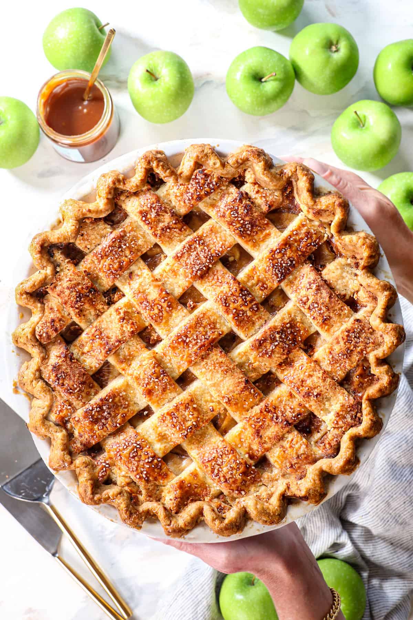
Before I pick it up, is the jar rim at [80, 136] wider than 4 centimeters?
Yes
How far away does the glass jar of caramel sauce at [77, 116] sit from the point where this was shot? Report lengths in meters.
Somewhere near 0.842 meters.
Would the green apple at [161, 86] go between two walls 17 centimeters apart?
Yes
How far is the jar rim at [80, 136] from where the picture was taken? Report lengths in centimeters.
81.3 centimeters or so.
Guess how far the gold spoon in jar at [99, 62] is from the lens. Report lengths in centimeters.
That's 79.9 centimeters.
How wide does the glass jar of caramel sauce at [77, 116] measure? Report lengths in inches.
Roughly 3.0 inches.
